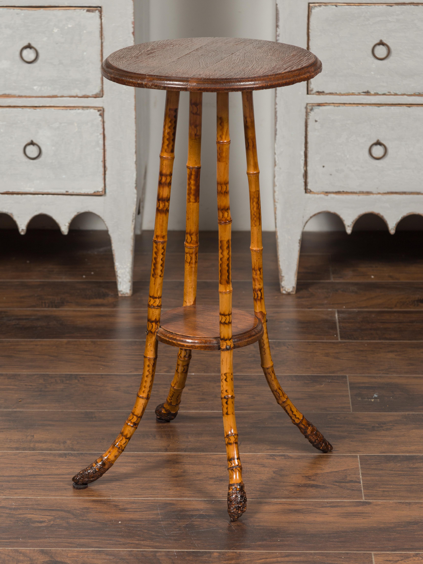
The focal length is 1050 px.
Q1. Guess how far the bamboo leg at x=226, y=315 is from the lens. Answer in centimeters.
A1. ~175.0 cm

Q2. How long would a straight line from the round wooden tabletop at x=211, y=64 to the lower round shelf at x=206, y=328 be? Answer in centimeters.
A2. ~45.4 cm

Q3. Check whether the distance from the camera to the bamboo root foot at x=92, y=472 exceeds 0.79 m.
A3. Yes

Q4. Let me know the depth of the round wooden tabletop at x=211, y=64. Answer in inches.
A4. ~64.9 in

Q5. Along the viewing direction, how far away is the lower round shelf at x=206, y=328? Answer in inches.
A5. ~71.5 in

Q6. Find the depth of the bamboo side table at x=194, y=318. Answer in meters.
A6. ~1.869 m

